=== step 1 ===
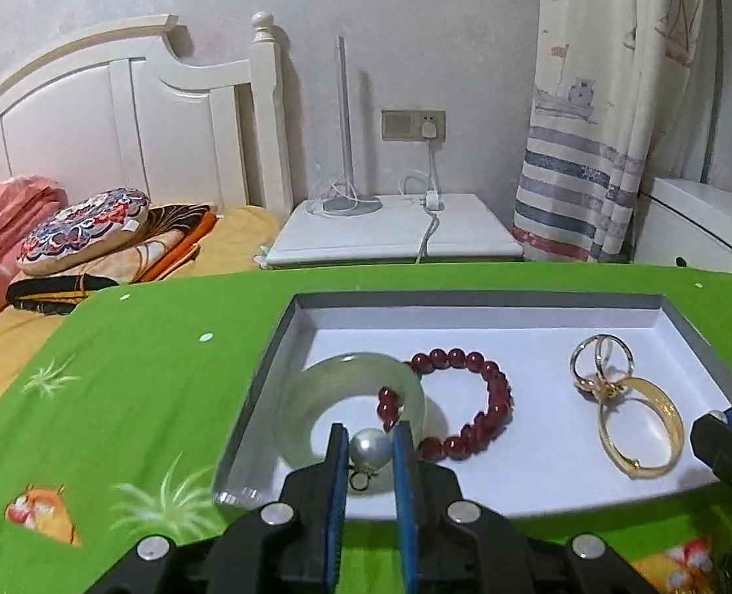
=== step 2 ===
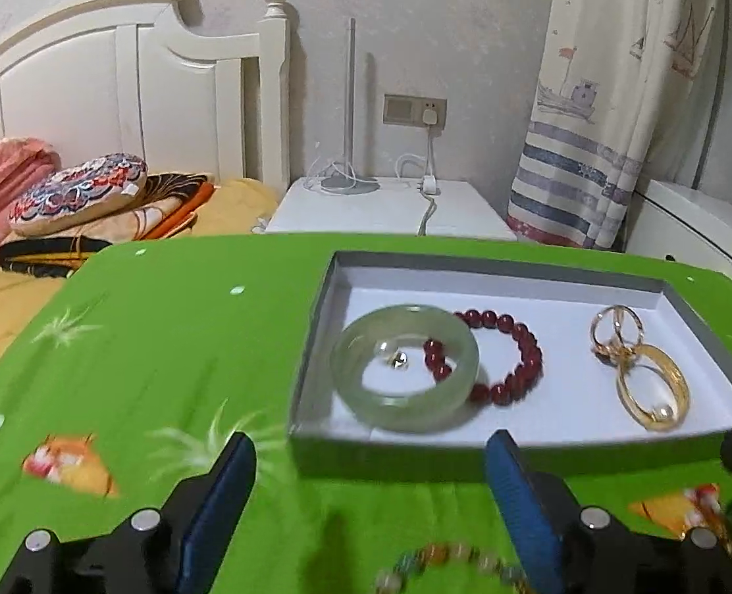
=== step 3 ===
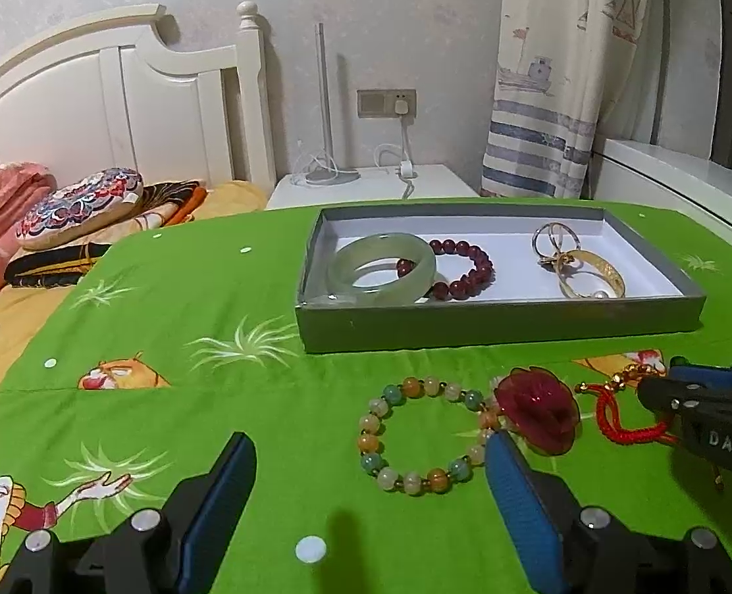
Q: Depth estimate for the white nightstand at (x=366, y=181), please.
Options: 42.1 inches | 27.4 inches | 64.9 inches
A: 42.1 inches
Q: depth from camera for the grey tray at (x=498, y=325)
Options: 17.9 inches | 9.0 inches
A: 9.0 inches
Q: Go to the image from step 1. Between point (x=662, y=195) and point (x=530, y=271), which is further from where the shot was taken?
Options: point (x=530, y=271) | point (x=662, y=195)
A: point (x=662, y=195)
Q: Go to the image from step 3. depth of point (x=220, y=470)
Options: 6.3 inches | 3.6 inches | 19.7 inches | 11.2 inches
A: 3.6 inches
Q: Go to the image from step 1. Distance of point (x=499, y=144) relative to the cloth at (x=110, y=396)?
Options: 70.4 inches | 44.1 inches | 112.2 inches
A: 44.1 inches
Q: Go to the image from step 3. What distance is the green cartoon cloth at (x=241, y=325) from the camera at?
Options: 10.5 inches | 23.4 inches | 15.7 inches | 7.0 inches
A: 10.5 inches
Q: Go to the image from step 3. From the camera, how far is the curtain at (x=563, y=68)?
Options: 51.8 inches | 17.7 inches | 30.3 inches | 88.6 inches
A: 30.3 inches
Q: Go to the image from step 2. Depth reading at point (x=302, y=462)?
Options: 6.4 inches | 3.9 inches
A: 6.4 inches
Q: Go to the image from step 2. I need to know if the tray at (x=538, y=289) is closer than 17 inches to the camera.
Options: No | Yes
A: Yes
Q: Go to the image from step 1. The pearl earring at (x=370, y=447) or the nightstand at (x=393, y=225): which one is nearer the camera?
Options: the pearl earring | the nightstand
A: the pearl earring
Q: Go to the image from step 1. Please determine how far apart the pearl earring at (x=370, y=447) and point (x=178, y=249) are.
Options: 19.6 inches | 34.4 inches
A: 34.4 inches
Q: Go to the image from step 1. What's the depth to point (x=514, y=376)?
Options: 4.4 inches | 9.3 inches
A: 9.3 inches
